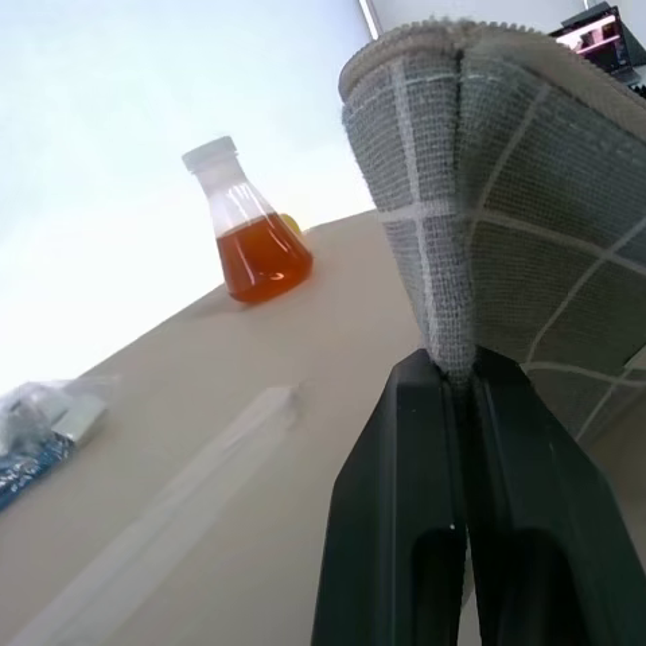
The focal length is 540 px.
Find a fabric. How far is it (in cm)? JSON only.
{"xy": [555, 229], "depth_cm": 10.2}
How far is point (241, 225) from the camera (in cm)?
55.0
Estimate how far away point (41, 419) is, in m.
0.40
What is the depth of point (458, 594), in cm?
6.1
